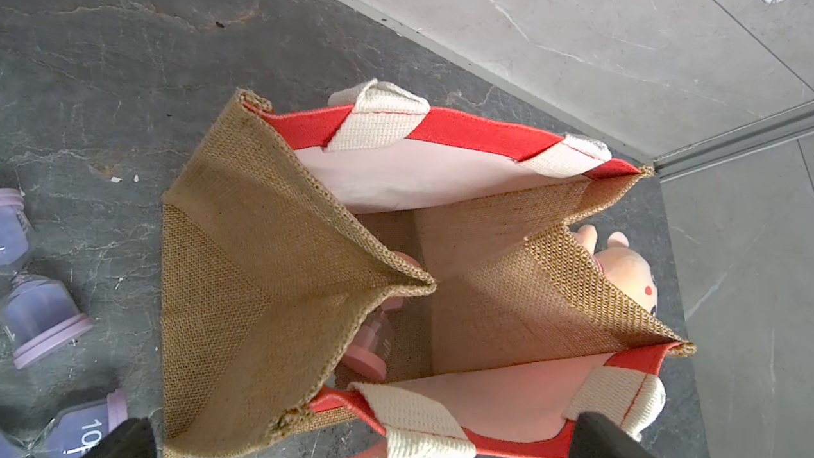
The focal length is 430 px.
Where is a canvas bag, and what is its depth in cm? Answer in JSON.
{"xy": [297, 197], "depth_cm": 18.6}
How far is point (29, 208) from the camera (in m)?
0.30
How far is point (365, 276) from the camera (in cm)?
18.5
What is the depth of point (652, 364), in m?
0.22
